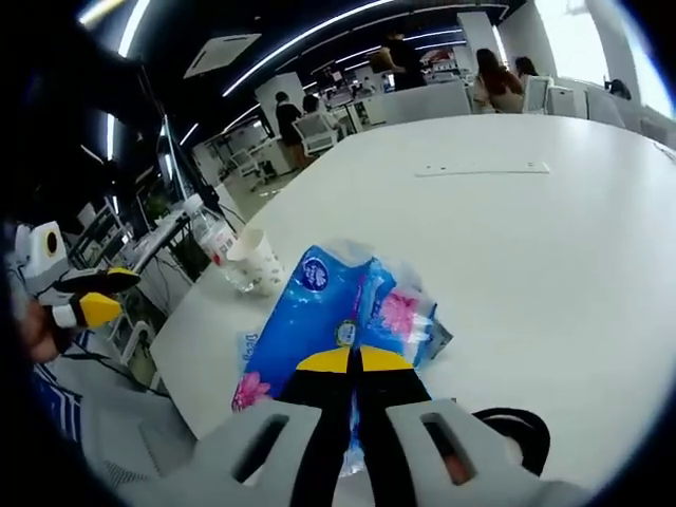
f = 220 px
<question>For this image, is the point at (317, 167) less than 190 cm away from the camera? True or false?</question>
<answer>true</answer>
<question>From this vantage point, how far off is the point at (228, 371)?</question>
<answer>22.6 cm</answer>
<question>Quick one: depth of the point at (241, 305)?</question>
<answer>32.1 cm</answer>
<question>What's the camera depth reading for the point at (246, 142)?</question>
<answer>435.2 cm</answer>
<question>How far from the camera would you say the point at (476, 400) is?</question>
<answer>12.2 cm</answer>
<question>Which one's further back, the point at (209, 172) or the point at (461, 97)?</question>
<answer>the point at (209, 172)</answer>
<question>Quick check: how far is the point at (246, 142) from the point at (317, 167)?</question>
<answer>473.8 cm</answer>
